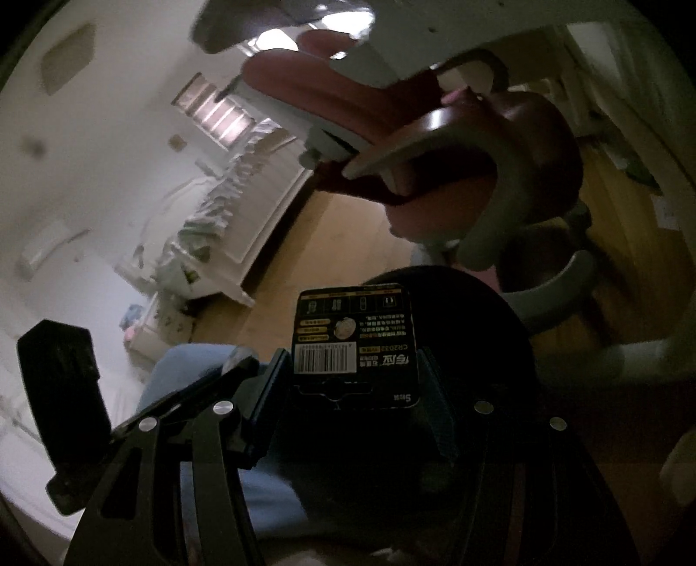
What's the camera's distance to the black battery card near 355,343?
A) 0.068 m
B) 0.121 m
B
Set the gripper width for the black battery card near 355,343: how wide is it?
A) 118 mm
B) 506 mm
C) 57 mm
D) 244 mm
C
